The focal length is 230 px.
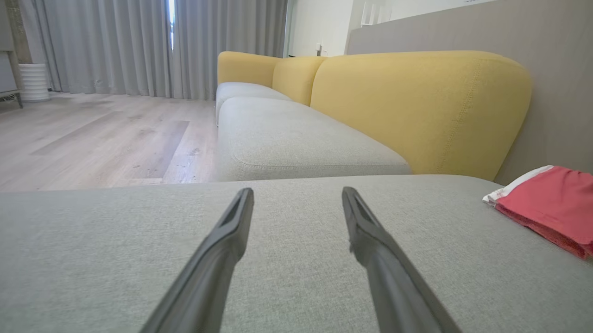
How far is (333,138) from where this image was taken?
72.2 cm

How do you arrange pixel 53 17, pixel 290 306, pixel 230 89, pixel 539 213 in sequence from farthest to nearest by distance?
pixel 53 17 > pixel 230 89 > pixel 539 213 > pixel 290 306

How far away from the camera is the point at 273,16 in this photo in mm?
3095

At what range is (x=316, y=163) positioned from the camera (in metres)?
0.587

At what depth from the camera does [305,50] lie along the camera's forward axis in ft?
8.106

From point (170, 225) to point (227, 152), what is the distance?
0.407 metres

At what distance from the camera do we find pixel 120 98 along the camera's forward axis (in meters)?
2.677

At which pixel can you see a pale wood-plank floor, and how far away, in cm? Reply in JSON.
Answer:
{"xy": [93, 139], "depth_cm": 140.8}

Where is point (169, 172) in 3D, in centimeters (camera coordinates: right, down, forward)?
(-64.5, -2.3, 114.5)

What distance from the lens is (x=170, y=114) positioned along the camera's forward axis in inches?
88.54

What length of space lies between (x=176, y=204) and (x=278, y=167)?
0.995ft

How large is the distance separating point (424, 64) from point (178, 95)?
3243 millimetres

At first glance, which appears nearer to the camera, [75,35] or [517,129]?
[517,129]

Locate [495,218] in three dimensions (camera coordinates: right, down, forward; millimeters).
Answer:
(301, 63, 333)

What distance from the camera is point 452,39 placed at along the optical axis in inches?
37.23

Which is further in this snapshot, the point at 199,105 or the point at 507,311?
the point at 199,105

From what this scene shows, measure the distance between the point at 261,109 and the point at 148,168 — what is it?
67.6cm

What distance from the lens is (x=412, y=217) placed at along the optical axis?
0.300 metres

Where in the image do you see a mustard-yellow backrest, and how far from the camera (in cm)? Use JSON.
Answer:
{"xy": [417, 106], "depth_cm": 73.3}
